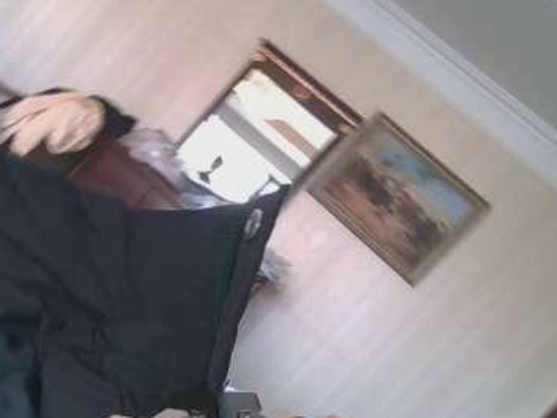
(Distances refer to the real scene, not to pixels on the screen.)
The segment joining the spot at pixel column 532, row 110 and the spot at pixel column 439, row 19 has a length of 0.72 metres.
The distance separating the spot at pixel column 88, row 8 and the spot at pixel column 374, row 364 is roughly 2.77 metres.
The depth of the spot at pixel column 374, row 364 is 3.61 metres.
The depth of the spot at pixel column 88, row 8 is 3.90 metres.
